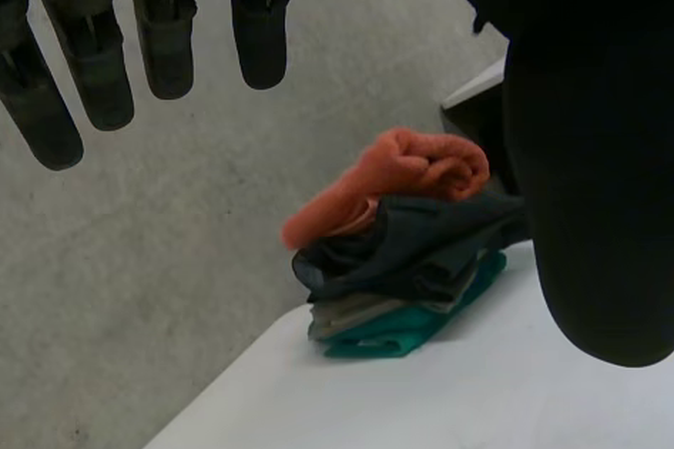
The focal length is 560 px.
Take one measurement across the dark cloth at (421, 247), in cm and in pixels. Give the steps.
Physical size: about 22.9 cm
Edges: (296, 252), (507, 245)
Apparent size = sqrt((507 - 296)^2 + (252 - 245)^2) = 211 px
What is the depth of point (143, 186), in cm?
87.3
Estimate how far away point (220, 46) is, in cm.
106.4
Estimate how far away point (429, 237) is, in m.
0.55
